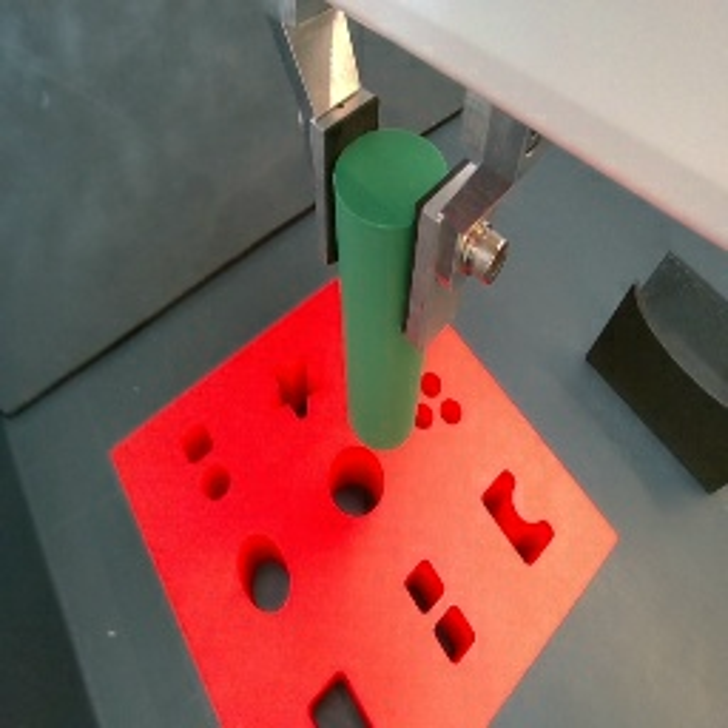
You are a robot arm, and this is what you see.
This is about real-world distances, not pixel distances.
**What's the distance between pixel <100, 391> and pixel <52, 305>?**
6.0 centimetres

**Pixel <365, 621> further away than pixel <100, 391>? (Y/N)**
N

**Can you measure pixel <689, 416> to pixel <365, 621>?**
26.6 centimetres

**am i right that pixel <416, 462> is further from camera than pixel <129, 291>
(Y/N)**
N

**What distance separates pixel <689, 416> from the camera?**
32.6 centimetres

**What's the depth to pixel <52, 305>?**
34.0 centimetres

**Depth reading at pixel <103, 365>?**
36.2 centimetres

**What is the direct line distance between pixel <103, 365> and pixel <416, 462>?**
26.1 centimetres

